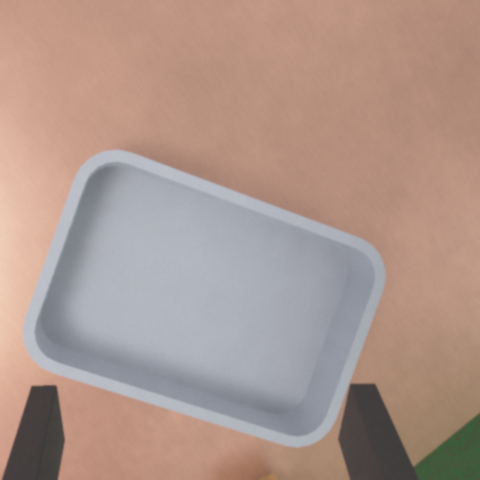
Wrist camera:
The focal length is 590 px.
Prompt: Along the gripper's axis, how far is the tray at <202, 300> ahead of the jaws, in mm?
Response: About 219 millimeters.

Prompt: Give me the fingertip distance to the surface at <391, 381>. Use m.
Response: roughly 0.327 meters

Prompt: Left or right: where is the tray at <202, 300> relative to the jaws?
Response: Right, I think.

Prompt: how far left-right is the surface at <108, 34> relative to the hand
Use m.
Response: I'd say 0.049 meters to the left.

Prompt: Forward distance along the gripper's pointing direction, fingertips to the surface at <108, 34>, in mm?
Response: About 301 millimeters along the axis.

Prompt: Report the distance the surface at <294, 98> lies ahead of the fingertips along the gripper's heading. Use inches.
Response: 11.7 inches.

